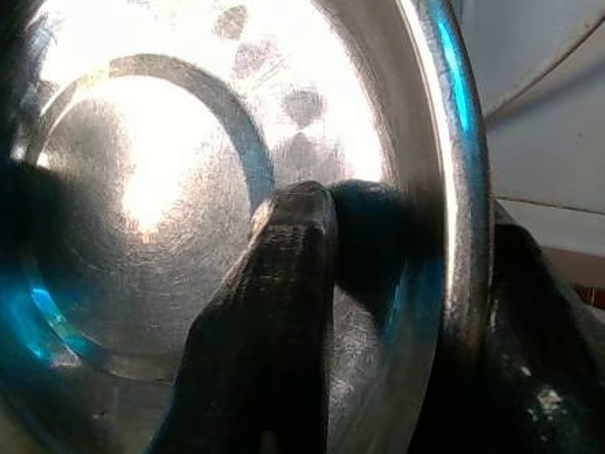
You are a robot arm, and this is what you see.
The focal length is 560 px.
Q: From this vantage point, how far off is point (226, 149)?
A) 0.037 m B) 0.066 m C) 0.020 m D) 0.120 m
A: D
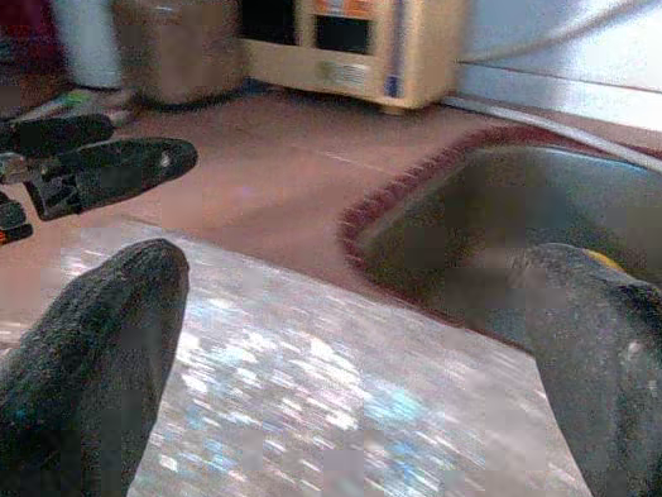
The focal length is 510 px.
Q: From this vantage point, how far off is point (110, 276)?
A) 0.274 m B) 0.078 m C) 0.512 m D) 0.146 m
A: B
